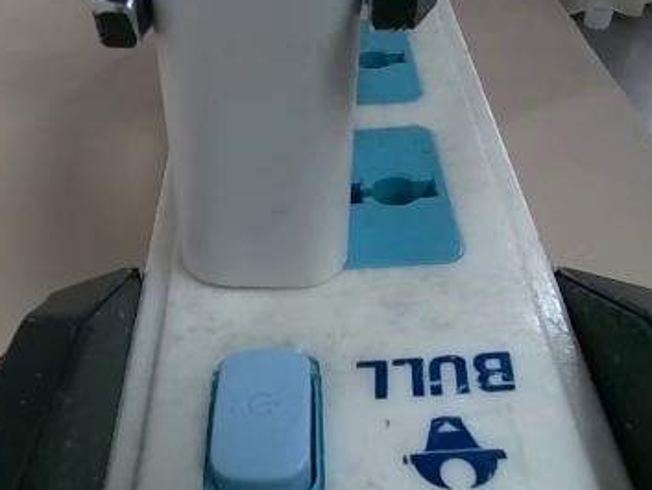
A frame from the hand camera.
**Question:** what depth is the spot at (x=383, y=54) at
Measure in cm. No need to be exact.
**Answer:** 14cm

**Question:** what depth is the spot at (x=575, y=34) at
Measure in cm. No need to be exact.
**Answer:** 22cm

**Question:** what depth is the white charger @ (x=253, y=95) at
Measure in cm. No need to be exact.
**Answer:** 7cm

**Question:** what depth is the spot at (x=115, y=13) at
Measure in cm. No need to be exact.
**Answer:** 7cm

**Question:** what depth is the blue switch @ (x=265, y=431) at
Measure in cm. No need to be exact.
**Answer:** 8cm

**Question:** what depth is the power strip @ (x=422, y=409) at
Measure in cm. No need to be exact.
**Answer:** 8cm

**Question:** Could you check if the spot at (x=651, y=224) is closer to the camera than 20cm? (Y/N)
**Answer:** Y

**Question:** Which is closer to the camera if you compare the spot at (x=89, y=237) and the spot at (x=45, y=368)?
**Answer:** the spot at (x=45, y=368)

